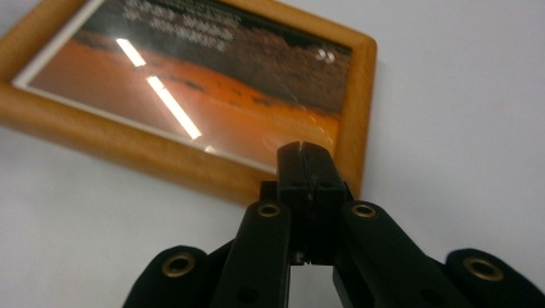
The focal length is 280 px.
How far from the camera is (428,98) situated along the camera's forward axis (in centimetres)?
17.1

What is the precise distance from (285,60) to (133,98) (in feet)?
0.26

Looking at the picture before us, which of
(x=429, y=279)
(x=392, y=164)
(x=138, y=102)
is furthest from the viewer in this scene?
(x=392, y=164)

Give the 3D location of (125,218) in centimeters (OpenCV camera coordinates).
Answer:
(-7.5, 3.3, 14.2)

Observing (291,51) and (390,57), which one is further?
(390,57)

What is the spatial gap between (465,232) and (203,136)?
0.13 metres

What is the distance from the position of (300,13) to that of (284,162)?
117 millimetres

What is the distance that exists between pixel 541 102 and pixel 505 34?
6.2 centimetres

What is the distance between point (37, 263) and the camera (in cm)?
13.3

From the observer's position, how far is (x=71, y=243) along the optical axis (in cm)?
13.7

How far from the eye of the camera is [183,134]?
122 mm

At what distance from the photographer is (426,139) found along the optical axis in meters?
0.16

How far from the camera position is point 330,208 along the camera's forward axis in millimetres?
76

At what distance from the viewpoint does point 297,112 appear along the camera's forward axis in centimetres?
13.9

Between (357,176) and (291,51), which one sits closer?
(357,176)

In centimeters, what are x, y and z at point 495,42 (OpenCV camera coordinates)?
(15.4, -7.7, 19.2)

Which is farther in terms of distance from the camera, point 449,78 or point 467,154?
point 449,78

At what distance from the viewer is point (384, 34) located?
20.2 centimetres

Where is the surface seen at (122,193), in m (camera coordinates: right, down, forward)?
(-0.080, 0.021, 0.149)

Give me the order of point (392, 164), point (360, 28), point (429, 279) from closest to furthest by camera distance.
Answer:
point (429, 279) < point (392, 164) < point (360, 28)

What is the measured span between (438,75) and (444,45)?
0.098 ft

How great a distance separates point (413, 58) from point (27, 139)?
0.25 m

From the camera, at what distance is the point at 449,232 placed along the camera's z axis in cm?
13.0
